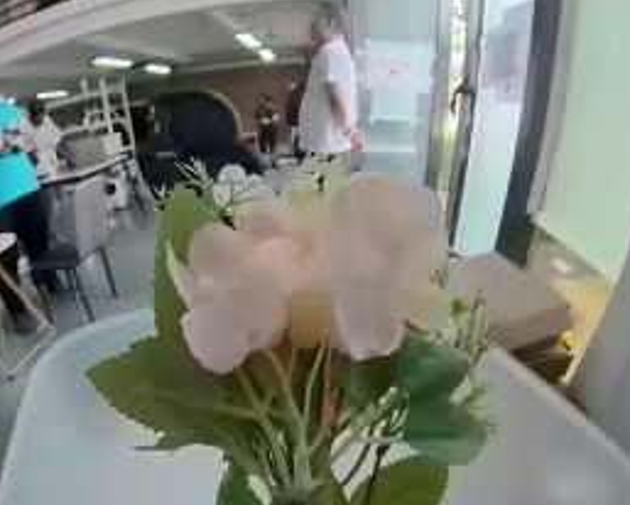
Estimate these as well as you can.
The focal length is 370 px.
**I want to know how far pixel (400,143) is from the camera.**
292.1 centimetres

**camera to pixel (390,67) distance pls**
272.9 centimetres

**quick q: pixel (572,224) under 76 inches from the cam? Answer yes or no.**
yes

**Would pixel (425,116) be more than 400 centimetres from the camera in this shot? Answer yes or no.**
no

